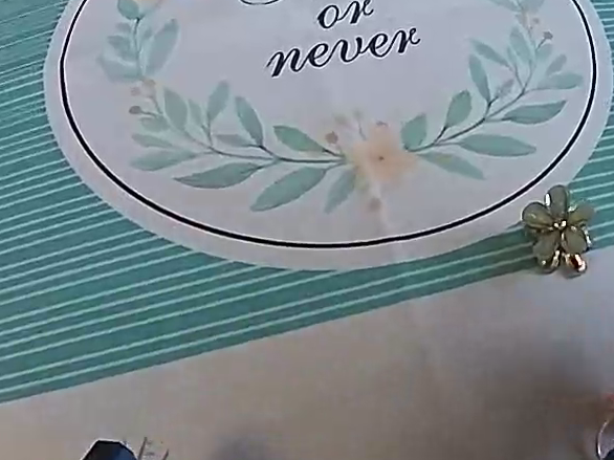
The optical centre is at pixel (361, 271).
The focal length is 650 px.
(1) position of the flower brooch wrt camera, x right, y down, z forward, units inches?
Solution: [2.1, -0.6, 6.5]
